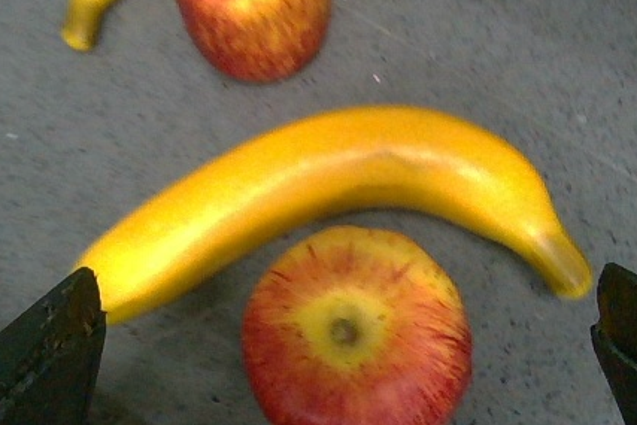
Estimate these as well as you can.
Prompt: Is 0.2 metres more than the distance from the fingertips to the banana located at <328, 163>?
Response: Yes.

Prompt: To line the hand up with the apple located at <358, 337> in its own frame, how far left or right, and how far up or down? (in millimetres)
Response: Right by 13 millimetres, down by 62 millimetres.

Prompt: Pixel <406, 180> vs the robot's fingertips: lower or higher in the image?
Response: Higher.

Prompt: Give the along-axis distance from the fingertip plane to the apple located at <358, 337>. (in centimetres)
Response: 4.2 centimetres.

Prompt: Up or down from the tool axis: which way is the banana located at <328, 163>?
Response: Down.

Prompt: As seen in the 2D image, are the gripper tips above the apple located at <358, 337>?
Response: Yes.

